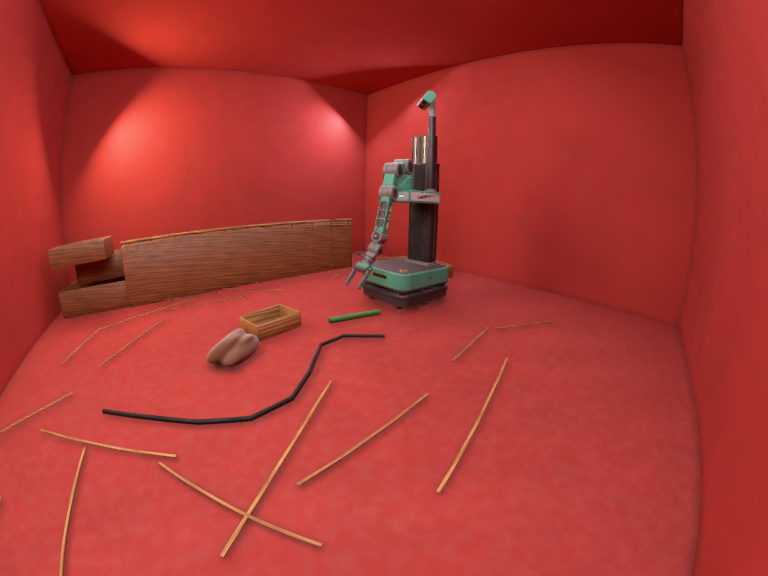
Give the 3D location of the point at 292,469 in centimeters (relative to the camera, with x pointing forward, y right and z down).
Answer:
(70.9, -25.7, 50.9)

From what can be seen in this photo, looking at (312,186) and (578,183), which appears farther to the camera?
(312,186)

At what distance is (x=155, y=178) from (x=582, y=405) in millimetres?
3750

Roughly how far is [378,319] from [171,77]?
328.4 centimetres

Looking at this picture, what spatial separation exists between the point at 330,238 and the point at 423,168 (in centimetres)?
134.9

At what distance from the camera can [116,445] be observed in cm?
61.4

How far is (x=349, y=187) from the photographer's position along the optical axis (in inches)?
155.65

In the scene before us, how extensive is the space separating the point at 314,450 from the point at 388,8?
2.818 m

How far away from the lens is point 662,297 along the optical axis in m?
1.659

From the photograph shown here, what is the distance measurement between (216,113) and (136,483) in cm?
337.5

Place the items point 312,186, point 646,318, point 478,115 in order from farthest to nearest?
point 312,186 > point 478,115 > point 646,318

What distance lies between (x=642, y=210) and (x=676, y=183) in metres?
0.391

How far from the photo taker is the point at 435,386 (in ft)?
3.758

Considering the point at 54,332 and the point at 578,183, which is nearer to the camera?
the point at 54,332

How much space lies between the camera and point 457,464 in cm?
74.5

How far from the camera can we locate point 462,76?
261.8 centimetres

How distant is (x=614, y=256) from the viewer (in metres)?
1.948

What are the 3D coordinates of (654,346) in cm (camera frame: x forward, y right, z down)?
(133.2, 171.6, 37.1)

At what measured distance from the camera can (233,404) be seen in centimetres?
95.9

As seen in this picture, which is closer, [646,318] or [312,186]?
[646,318]

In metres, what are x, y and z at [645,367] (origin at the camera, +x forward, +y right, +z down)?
(1.129, 1.390, 0.423)

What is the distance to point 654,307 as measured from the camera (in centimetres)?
172.2

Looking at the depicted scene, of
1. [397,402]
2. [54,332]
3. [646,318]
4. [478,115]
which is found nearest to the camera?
[397,402]
